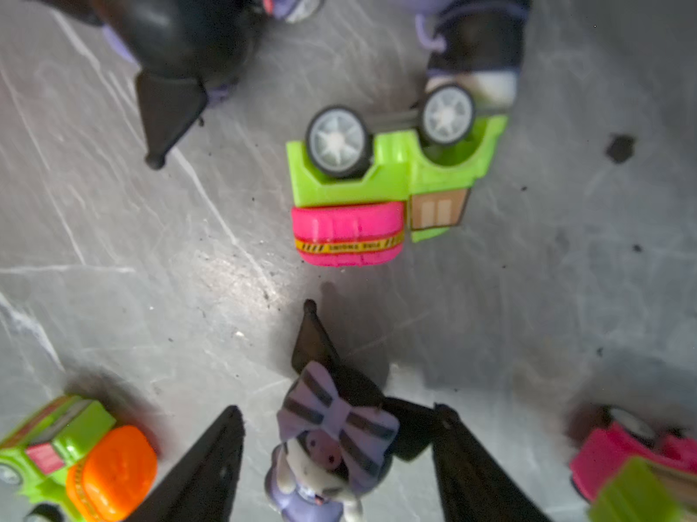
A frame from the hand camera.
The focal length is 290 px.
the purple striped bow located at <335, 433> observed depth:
8.4 cm.
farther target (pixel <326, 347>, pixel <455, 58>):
Pixel <326, 347>.
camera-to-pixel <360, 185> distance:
6.7 cm.
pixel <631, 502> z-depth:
8.3 cm.
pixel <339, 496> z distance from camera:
8.4 cm.
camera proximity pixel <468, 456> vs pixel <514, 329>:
Pixel <468, 456>.
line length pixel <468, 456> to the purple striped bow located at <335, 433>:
3.5 cm.
